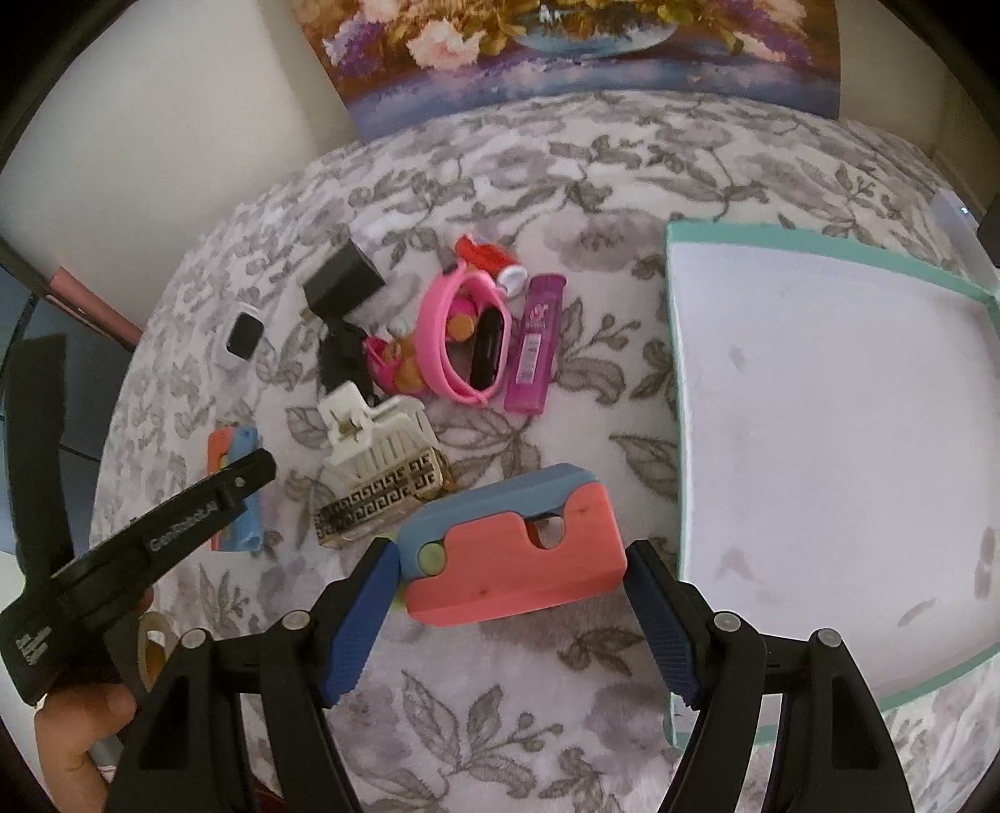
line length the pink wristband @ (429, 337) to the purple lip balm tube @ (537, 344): 5 cm
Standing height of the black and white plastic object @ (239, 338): 3 cm
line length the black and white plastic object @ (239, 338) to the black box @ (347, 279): 13 cm
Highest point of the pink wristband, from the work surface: 5 cm
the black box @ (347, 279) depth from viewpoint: 23 cm
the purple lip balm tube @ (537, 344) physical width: 2 cm
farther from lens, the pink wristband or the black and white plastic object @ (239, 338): the black and white plastic object
